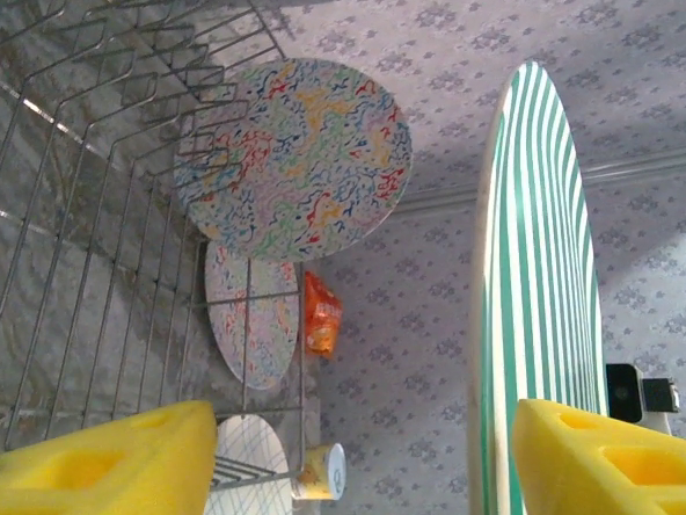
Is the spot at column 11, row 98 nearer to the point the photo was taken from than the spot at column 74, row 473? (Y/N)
N
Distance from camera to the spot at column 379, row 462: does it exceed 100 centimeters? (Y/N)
N
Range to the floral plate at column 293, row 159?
Looks like 48.7 centimeters.
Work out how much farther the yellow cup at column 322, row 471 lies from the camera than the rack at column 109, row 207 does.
By about 23.6 centimeters.
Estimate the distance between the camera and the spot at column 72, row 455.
About 7.1 centimeters.
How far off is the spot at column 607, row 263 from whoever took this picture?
Around 80.9 centimeters.
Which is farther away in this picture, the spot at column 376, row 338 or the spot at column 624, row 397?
The spot at column 376, row 338 is further.
